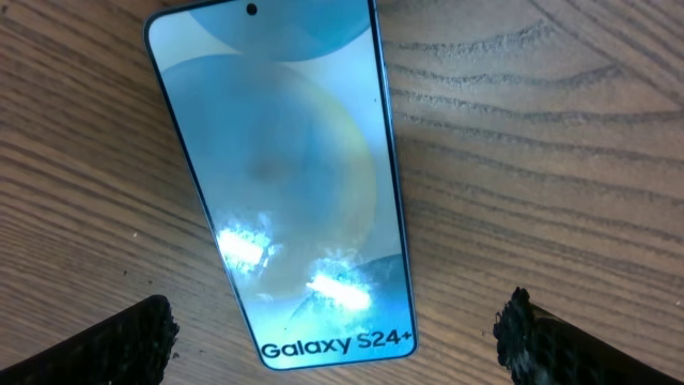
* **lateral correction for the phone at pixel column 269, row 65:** left
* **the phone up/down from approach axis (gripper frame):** 0.06 m up
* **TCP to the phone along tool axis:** 0.05 m
